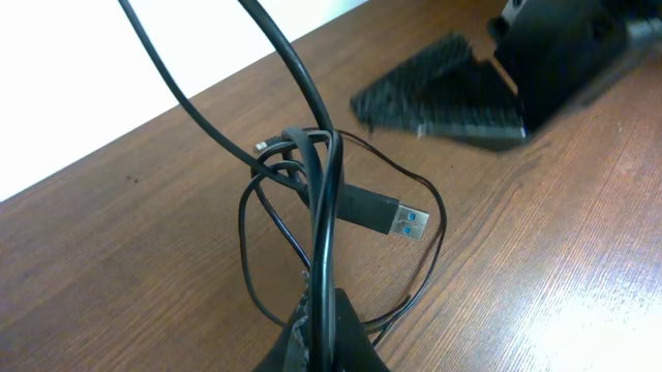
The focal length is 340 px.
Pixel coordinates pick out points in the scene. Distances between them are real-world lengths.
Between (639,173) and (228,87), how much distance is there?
558 millimetres

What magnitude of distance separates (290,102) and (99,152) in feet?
0.820

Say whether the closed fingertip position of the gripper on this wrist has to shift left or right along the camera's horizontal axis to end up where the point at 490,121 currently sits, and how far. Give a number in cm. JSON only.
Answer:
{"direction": "right", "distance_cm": 7.1}

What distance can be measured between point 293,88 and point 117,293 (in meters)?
0.341

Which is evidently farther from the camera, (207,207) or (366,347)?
(207,207)

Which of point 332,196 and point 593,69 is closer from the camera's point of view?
point 332,196

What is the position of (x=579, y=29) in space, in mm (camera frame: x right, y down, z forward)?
(91, -58, 122)

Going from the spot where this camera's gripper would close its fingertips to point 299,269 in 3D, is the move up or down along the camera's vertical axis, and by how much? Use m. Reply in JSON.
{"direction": "down", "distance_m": 0.047}

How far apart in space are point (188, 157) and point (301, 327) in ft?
1.270

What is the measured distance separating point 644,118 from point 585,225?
246 mm

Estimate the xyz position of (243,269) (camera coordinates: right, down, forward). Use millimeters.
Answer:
(-86, 81, 328)

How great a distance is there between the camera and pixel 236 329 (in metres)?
0.294

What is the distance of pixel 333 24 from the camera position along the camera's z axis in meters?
0.614

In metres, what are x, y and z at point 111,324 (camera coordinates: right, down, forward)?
(-0.195, 0.122, 0.294)

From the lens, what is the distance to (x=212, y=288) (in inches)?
12.42

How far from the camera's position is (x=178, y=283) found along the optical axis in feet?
1.042

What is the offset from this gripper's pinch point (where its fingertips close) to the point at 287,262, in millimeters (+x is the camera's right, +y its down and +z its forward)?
(-44, 42, 237)

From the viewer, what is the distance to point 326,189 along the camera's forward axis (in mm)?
84

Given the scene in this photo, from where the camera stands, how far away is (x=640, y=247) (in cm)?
35.1

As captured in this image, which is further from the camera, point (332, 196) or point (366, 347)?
point (332, 196)

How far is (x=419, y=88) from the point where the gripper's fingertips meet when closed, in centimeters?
10.5

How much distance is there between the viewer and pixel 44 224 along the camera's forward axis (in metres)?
0.351

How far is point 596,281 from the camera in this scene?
0.327 meters

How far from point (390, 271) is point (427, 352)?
7.8 centimetres

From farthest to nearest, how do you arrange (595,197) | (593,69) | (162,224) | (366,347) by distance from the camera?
(595,197)
(162,224)
(593,69)
(366,347)

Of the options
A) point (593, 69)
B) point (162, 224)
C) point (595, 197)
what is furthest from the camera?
point (595, 197)

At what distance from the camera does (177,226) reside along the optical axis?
1.162 feet
